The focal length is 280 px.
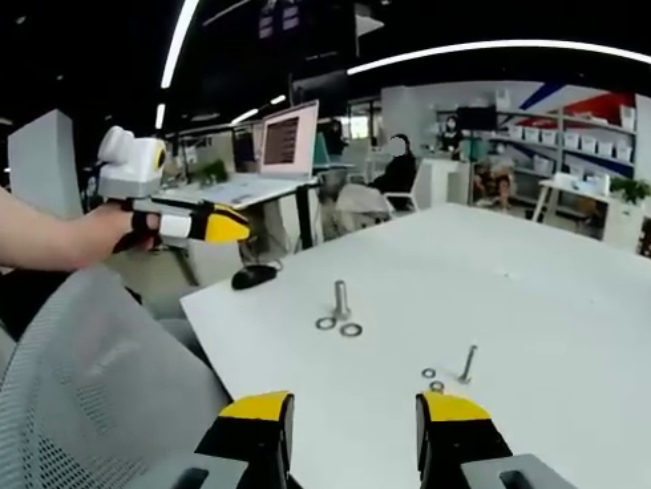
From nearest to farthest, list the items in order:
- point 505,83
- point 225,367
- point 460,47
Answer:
point 225,367
point 460,47
point 505,83

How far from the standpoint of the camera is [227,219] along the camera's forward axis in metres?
0.286

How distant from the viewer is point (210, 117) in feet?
16.042

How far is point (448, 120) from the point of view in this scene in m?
5.009

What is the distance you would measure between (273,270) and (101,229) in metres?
0.450

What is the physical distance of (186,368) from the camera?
1.032ft

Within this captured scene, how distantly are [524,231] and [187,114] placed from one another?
571.2cm

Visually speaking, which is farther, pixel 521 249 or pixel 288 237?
pixel 288 237

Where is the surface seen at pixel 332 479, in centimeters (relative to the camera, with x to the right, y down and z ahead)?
(0.4, 22.5, 20.2)

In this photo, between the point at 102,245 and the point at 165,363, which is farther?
the point at 165,363

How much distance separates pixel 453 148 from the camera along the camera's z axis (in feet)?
14.057

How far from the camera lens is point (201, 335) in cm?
45.1

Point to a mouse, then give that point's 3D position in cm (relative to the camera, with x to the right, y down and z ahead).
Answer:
[253, 275], at (-16.6, 6.9, 62.7)

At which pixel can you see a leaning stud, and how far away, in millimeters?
[468,360], 286 millimeters

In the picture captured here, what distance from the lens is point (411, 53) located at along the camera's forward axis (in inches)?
152.59

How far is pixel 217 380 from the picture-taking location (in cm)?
35.7

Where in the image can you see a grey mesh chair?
(84, 417)

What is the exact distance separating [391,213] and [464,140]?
250.0 cm

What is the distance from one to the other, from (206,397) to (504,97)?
6.193 meters

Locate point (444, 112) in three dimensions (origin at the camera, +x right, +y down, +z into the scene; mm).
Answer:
(2467, -2893, 5155)

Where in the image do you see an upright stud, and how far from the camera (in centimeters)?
[342,299], 45.8 centimeters
